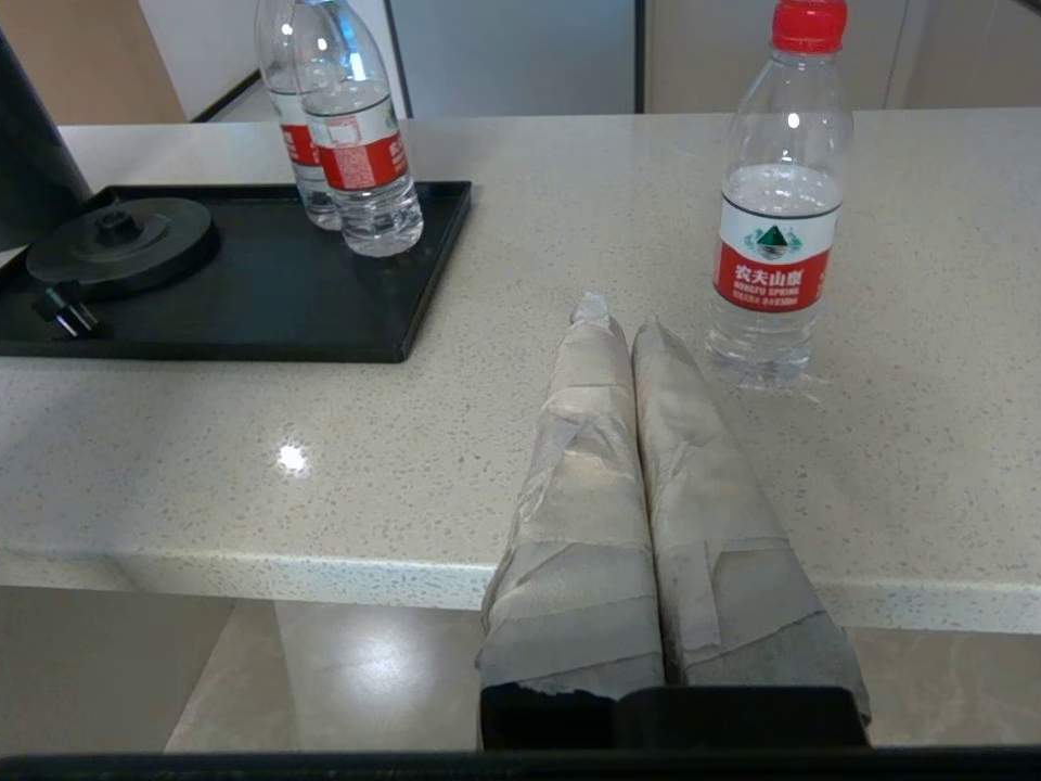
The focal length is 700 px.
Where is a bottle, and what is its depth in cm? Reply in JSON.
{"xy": [794, 123], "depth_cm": 32.2}
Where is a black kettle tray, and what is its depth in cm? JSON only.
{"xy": [287, 299], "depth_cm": 51.2}
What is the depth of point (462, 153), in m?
0.69
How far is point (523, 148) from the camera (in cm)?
69.3
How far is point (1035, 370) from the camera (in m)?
0.42
